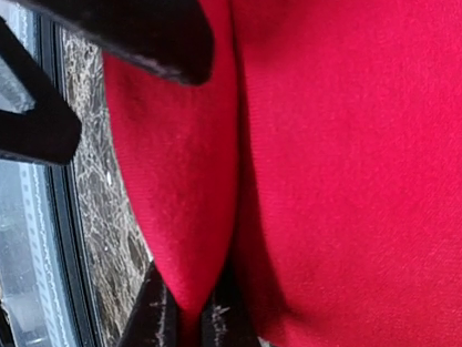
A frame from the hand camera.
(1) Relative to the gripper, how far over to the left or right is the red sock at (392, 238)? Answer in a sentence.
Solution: The left/right displacement of the red sock at (392, 238) relative to the tool tip is 3.2 centimeters right.
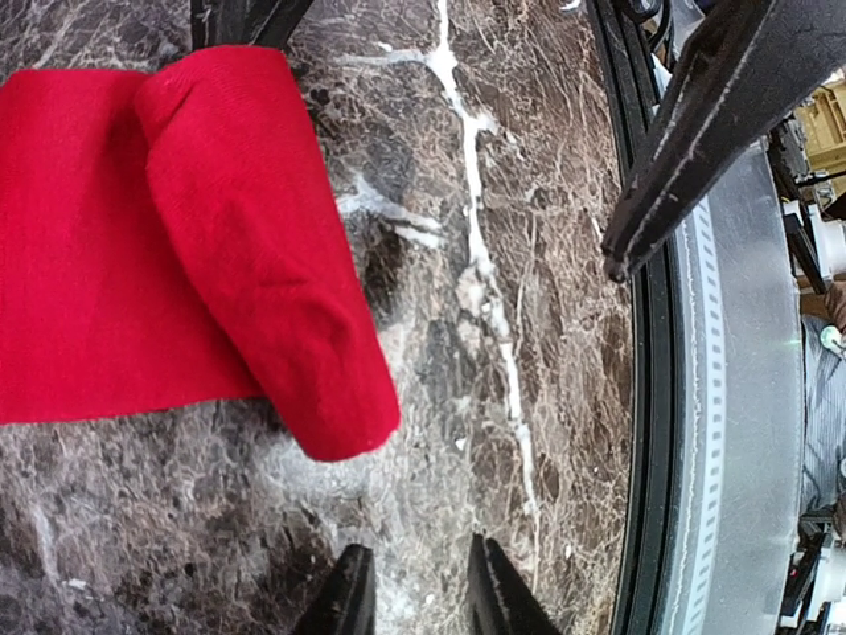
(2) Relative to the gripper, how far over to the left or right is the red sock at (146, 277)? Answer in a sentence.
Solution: The left/right displacement of the red sock at (146, 277) relative to the tool tip is 5.7 centimeters left.
